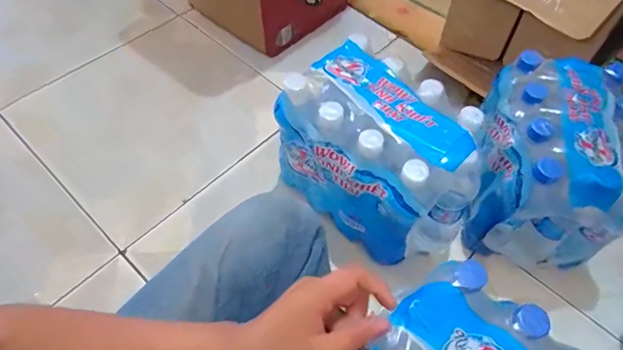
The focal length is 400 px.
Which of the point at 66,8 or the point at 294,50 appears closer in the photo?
the point at 294,50

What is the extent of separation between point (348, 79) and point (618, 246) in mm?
686

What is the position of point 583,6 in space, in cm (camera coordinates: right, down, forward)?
(41.0, -25.4, 56.7)

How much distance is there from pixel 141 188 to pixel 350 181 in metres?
0.494

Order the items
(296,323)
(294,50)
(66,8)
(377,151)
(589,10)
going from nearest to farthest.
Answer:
(296,323), (377,151), (589,10), (294,50), (66,8)

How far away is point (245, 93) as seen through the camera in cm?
82.3

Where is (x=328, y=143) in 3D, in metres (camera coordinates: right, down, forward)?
(0.022, -0.040, 0.502)

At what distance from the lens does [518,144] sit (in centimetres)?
49.8

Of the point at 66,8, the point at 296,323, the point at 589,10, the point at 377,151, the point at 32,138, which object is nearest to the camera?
the point at 296,323

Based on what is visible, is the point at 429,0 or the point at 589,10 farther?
the point at 429,0

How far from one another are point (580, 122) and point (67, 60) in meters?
1.271

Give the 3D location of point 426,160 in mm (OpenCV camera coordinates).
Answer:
(133, -17, 449)

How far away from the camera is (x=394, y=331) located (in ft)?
1.174

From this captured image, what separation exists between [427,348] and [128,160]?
2.184ft

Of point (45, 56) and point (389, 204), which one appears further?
point (45, 56)

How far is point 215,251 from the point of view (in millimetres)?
478

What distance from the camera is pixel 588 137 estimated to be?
0.467 meters

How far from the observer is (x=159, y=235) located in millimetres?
651

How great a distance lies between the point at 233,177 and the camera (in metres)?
0.698

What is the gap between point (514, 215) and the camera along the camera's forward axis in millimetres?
499

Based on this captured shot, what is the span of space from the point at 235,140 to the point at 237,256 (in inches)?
16.73

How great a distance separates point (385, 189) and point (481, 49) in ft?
1.829

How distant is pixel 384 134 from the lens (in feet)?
1.545
